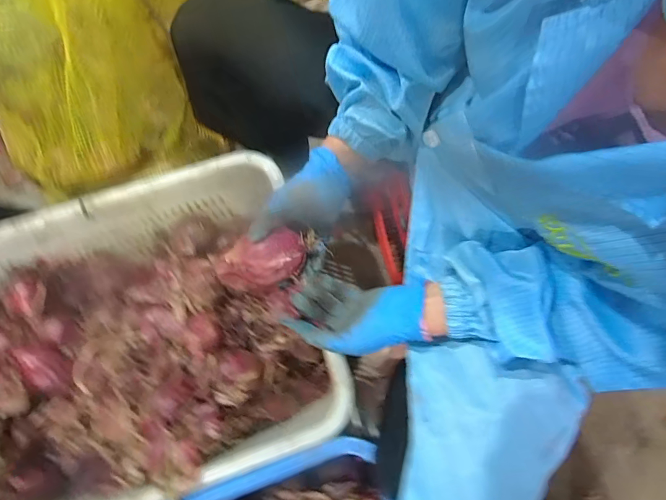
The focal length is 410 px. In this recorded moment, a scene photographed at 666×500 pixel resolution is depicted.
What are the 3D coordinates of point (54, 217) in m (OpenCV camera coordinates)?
(-0.408, -0.048, 0.619)

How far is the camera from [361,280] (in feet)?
2.93

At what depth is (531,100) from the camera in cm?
22.8

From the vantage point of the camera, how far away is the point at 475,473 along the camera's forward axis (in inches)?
15.20

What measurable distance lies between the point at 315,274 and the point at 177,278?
0.29 meters

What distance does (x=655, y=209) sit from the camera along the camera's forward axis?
0.22 m

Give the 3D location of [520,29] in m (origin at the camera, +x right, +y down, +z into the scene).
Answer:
(0.114, -0.134, 0.246)

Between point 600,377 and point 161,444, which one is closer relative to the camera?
point 600,377

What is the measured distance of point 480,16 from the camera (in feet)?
0.94

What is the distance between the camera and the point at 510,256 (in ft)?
1.38

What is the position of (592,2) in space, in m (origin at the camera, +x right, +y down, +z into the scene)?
(0.118, -0.113, 0.183)

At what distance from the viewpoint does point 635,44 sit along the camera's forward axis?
0.19 meters

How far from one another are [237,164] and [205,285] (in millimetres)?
206

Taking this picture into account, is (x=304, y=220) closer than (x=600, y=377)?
No

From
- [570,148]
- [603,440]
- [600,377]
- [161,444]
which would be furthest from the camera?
[603,440]

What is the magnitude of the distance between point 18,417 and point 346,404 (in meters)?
0.54

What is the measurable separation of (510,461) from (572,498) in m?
0.51

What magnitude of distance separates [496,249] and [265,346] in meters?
0.43

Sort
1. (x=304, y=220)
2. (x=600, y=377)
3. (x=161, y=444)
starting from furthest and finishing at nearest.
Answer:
(x=161, y=444) > (x=304, y=220) > (x=600, y=377)

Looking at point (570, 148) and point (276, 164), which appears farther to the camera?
point (276, 164)

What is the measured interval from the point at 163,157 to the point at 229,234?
0.566 feet

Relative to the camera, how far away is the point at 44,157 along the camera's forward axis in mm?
689

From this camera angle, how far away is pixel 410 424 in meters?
0.43
